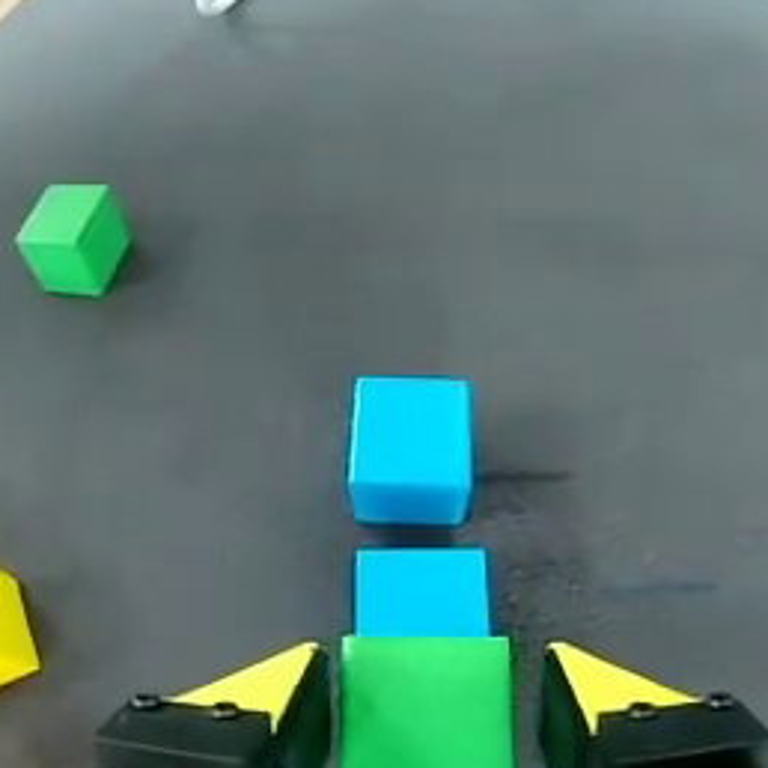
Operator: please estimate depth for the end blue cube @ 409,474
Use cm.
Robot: 15.0 cm
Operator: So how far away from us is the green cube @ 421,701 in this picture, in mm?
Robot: 104 mm
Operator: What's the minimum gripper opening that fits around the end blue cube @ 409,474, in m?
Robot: 0.030 m
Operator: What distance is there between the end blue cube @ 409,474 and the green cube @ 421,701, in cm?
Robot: 5.9 cm
